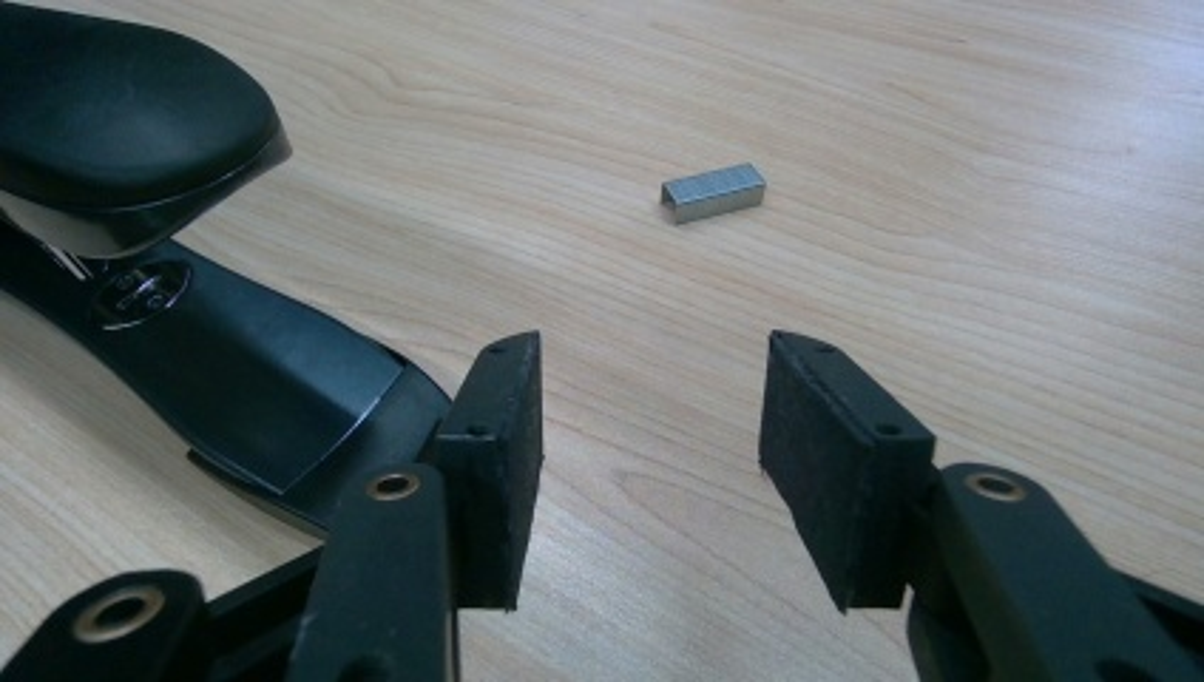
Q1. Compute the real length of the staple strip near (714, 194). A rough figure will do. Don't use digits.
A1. thirty-six millimetres

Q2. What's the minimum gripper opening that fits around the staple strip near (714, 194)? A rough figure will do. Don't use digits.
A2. sixteen millimetres

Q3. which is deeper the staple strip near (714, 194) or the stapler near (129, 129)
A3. the staple strip

